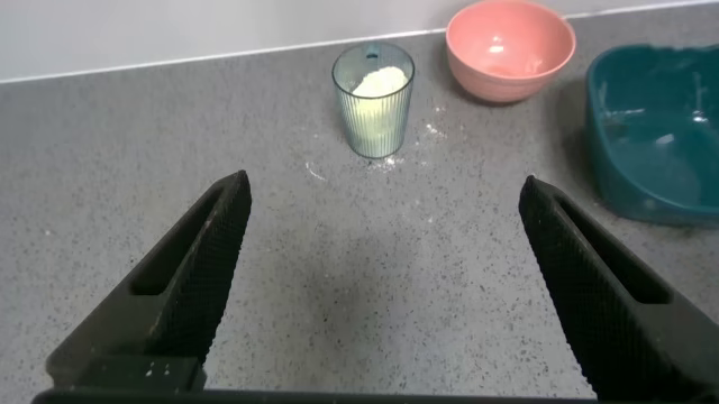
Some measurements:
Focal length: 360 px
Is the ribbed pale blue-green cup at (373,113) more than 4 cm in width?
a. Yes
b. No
a
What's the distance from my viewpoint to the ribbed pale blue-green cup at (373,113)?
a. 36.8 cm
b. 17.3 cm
a
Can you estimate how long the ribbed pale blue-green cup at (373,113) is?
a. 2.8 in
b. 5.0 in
b
